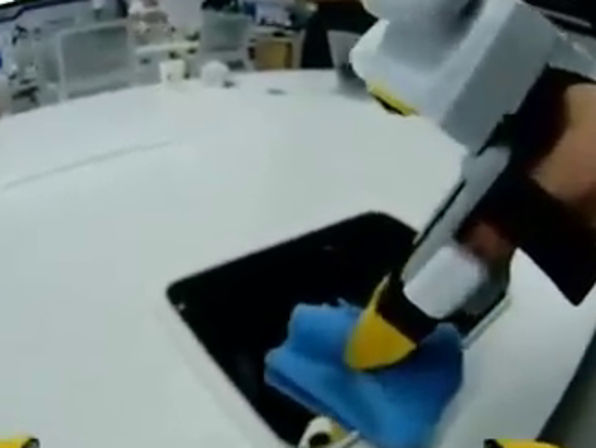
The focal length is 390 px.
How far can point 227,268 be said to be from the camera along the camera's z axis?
0.963 ft

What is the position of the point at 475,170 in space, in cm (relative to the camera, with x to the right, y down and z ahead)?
(6.4, -2.0, 13.1)

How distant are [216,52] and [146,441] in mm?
3711

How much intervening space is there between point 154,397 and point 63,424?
5.6cm

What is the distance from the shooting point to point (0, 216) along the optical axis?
14.24 inches

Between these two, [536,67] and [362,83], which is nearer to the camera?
[536,67]

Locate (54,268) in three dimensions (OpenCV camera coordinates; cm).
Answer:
(-20.5, 3.3, 28.5)

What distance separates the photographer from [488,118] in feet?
0.392

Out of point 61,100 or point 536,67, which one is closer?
point 536,67

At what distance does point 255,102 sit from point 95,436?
80.2cm

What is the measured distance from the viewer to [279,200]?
0.417 metres

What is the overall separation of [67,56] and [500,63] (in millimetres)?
2393

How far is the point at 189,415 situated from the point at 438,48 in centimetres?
20.4

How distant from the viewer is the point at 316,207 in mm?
405

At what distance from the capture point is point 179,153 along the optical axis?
537mm

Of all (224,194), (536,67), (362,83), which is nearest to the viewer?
(536,67)

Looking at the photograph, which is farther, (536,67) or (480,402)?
(480,402)

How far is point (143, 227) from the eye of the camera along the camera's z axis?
0.350m

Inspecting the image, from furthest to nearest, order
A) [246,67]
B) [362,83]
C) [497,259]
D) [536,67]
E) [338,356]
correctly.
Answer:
1. [246,67]
2. [362,83]
3. [338,356]
4. [497,259]
5. [536,67]

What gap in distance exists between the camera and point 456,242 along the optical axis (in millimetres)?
135

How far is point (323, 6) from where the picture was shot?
59.11 inches

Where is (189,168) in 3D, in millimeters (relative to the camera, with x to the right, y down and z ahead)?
(-137, -73, 486)

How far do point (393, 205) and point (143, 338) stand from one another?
0.982 feet
